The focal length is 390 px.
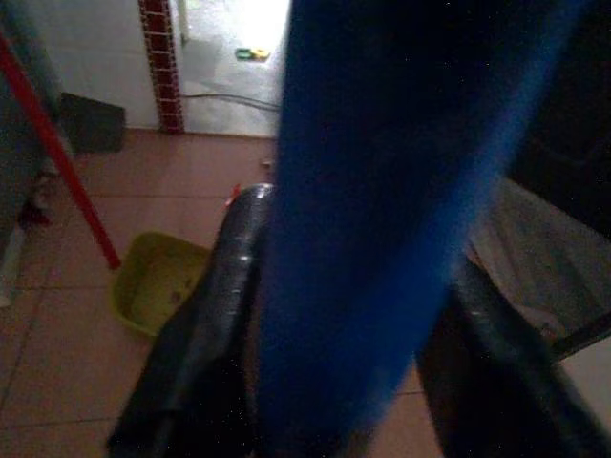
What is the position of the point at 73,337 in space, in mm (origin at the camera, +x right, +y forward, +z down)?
(-507, 828, 236)

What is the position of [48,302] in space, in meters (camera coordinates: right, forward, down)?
(-0.583, 0.862, 0.168)

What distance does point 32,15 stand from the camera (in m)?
0.94

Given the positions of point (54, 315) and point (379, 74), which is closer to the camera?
point (379, 74)

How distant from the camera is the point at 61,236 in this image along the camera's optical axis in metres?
0.96

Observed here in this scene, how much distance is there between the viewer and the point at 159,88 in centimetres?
111.6

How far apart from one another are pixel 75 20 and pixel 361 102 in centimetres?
120.2

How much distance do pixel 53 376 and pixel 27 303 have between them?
18.7cm

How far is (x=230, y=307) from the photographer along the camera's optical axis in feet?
0.19

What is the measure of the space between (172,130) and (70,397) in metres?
0.80

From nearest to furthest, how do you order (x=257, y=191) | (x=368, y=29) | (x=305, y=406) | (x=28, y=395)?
1. (x=368, y=29)
2. (x=305, y=406)
3. (x=257, y=191)
4. (x=28, y=395)

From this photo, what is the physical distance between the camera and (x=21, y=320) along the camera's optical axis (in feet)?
2.73

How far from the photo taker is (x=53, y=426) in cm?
72.7

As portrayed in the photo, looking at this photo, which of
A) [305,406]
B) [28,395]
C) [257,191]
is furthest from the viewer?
[28,395]

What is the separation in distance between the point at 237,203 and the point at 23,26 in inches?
46.24

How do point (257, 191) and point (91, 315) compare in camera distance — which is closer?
point (257, 191)

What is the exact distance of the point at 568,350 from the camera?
35.49 inches

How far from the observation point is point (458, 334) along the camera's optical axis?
63 mm

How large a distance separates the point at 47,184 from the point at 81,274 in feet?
0.98

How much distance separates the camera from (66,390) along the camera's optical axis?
2.514 feet

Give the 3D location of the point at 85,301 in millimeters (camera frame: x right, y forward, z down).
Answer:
(-507, 875, 166)

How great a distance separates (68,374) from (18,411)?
0.09 meters

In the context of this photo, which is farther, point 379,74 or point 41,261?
point 41,261
